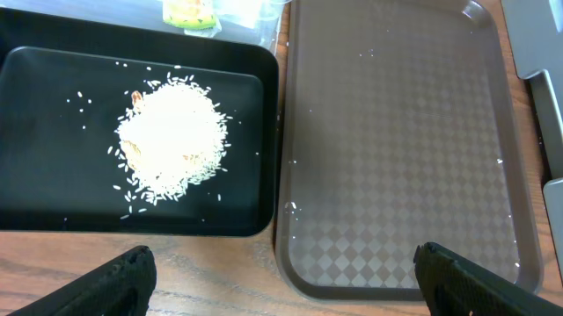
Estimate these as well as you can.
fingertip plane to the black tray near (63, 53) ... 23.0cm.
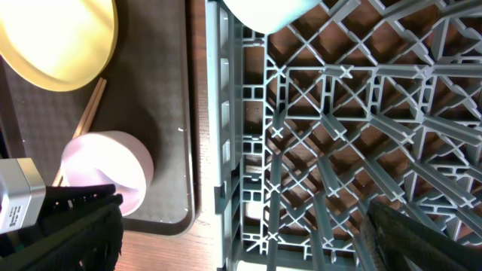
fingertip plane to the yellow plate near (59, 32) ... 27.2cm.
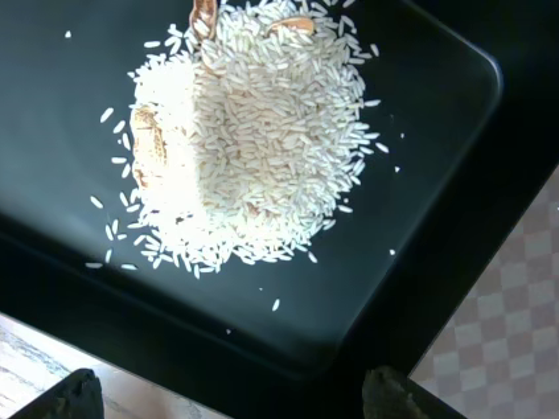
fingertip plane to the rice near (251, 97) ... 11.0cm.
